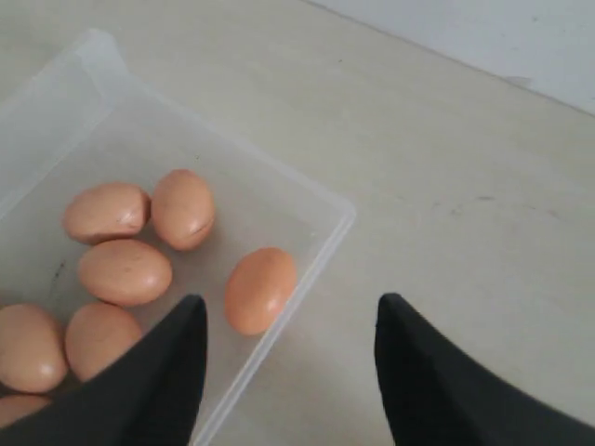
Find the depth of the surface at x=589, y=360. I need it in mm. ~297 millimeters
What depth would a depth sensor at the camera report for the surface at x=243, y=192 (mm)? ~353 millimeters
i need the depth for the surface at x=46, y=246
I need it in mm. ~335 millimeters
